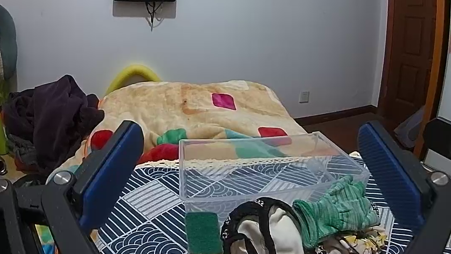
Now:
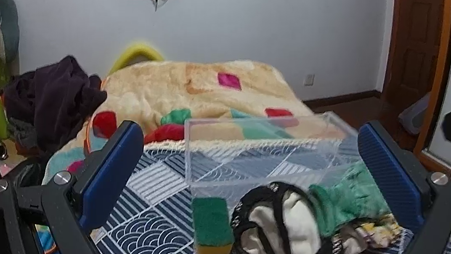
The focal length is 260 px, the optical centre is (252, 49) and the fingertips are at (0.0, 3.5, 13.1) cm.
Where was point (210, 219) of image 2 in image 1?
[202, 232]
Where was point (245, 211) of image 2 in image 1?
[234, 224]
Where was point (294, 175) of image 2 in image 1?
[284, 192]
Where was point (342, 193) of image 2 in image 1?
[325, 208]
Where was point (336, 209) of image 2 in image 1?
[319, 223]
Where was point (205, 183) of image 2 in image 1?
[199, 199]
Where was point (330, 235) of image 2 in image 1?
[313, 246]
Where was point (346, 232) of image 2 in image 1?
[329, 244]
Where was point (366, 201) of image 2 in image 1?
[348, 215]
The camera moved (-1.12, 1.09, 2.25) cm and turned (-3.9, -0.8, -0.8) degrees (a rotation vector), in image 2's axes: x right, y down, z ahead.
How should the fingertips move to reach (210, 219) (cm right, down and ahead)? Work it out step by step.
Same point in image 1: (202, 232)
Lens distortion: too large to triangulate
Depth ~ 20.3 cm
Right of the camera ~ -3.9 cm
Down from the camera ~ 15.9 cm
Offset = (right, down, depth) - fingertips = (-3.9, 15.9, 20.3) - (0.0, 3.5, 13.1) = (-3.9, 12.4, 7.2) cm
If I closed now, would that point be between the fingertips? no
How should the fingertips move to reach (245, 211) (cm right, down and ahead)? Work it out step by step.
Same point in image 1: (234, 224)
Lens distortion: too large to triangulate
Depth ~ 21.1 cm
Right of the camera ~ -0.6 cm
Down from the camera ~ 15.3 cm
Offset = (right, down, depth) - fingertips = (-0.6, 15.3, 21.1) - (0.0, 3.5, 13.1) = (-0.6, 11.8, 8.0) cm
If I closed now, would that point be between the fingertips? no
